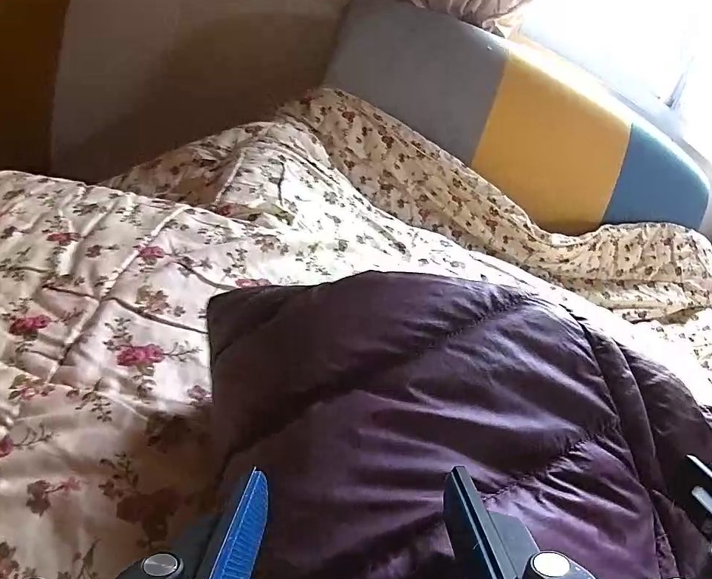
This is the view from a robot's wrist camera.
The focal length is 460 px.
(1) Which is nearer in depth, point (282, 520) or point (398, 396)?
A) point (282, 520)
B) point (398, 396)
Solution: A
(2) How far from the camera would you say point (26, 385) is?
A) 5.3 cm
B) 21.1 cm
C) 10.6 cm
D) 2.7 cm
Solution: B
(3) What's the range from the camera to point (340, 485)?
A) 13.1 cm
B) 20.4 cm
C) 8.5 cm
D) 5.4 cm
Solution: A
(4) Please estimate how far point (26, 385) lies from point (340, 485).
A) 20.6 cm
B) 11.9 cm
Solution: A
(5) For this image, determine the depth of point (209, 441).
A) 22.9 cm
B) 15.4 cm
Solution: A
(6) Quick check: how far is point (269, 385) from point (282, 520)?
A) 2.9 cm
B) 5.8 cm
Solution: B
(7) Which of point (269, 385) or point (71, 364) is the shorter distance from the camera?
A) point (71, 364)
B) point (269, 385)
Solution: B
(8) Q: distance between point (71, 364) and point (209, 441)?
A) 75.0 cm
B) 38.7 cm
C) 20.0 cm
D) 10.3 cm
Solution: D
